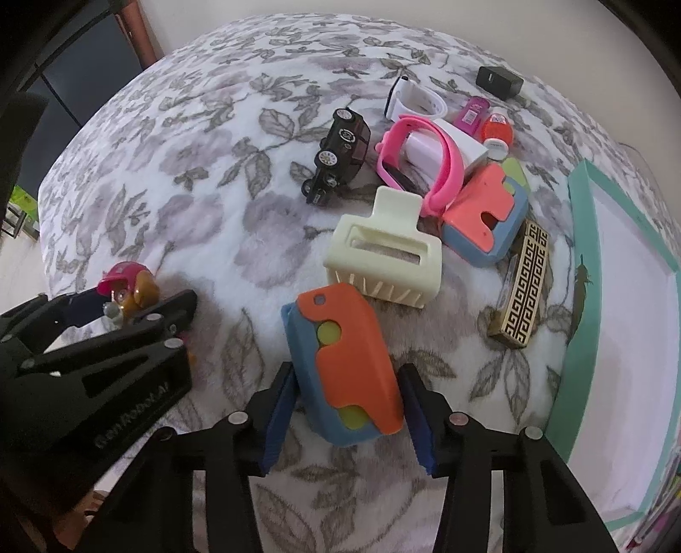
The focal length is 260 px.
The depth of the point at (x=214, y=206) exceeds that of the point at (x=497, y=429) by 4 centimetres.
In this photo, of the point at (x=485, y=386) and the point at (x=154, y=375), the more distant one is the point at (x=485, y=386).
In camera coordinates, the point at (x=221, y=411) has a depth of 12 centimetres.
